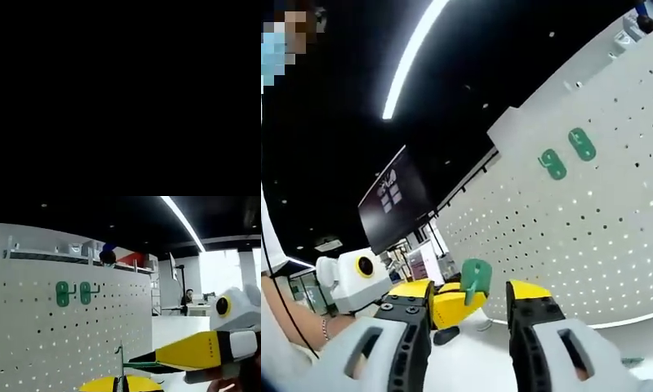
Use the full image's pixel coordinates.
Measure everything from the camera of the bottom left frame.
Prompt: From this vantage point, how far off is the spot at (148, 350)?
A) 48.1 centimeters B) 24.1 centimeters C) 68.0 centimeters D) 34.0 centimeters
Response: A) 48.1 centimeters

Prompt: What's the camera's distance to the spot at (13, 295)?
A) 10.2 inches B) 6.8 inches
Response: B) 6.8 inches

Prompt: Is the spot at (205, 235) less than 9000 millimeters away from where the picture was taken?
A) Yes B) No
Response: A) Yes

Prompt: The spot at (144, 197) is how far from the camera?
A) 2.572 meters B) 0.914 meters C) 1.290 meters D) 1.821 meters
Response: A) 2.572 meters

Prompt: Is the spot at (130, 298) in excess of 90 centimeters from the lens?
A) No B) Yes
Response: A) No

